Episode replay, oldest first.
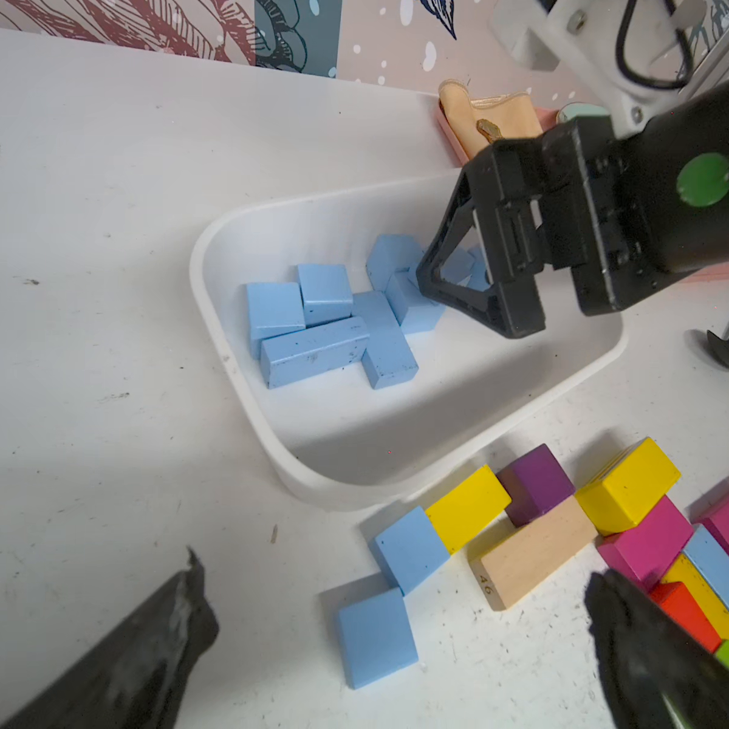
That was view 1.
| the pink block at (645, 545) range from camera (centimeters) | 23.9 |
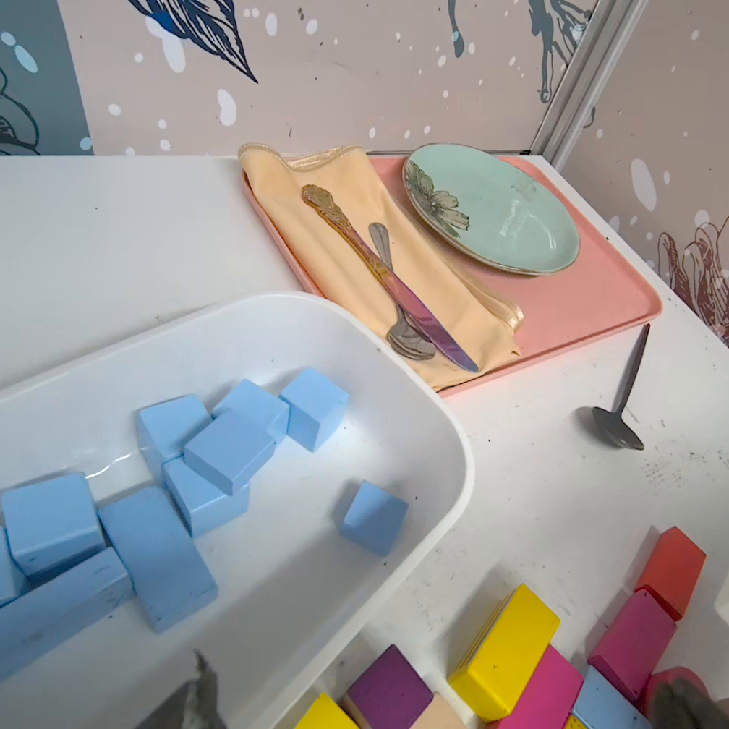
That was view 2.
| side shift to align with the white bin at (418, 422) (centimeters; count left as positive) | 0.8 |
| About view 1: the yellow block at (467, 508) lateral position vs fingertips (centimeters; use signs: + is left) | -4.0 |
